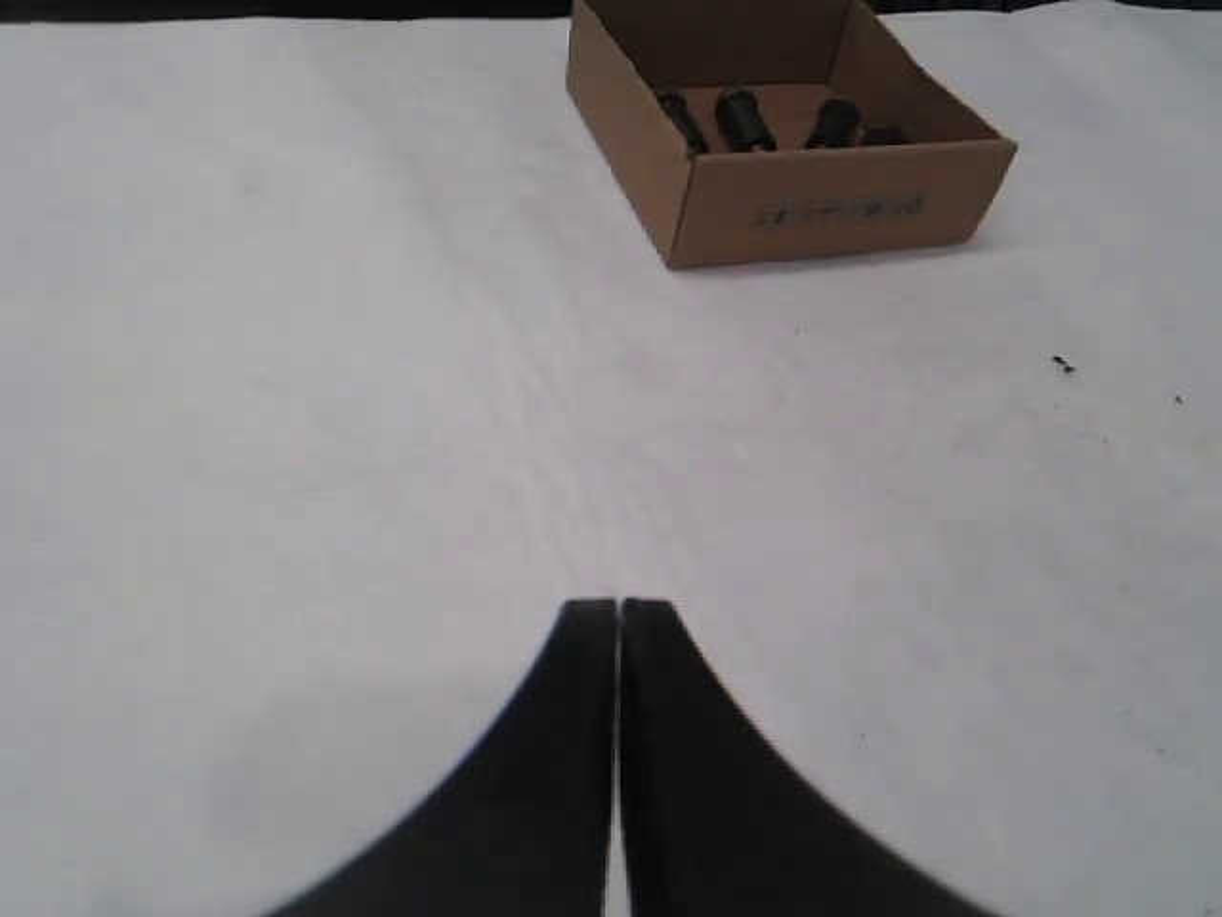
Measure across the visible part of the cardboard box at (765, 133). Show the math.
Physical size ~ 18.6 cm
Endpoints: (592, 133), (999, 133)
Size in pixels = 999 - 592 = 407 px
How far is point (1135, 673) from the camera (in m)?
0.29
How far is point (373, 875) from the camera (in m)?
0.06
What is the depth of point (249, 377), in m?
0.33
